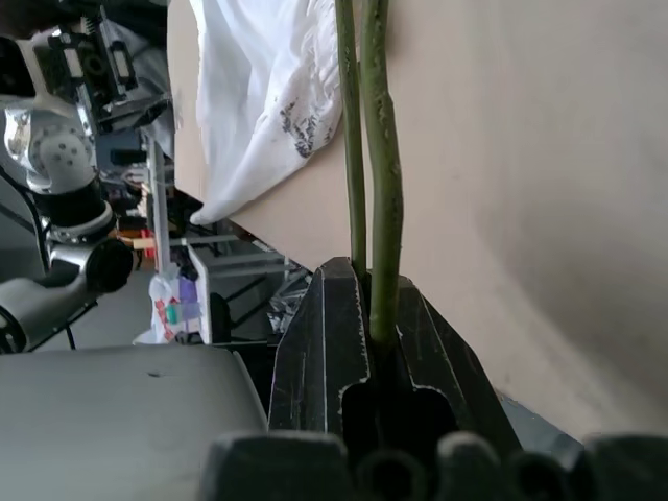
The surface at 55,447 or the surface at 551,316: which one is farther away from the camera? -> the surface at 55,447
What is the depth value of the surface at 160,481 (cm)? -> 21.2 cm
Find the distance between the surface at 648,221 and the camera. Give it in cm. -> 9.7 cm
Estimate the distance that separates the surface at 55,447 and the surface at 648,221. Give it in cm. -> 28.2 cm
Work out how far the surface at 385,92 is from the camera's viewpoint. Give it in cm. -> 6.1 cm
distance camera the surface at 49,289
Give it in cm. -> 40.4 cm
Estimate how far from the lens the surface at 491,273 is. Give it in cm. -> 13.9 cm
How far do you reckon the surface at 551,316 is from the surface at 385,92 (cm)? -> 9.4 cm
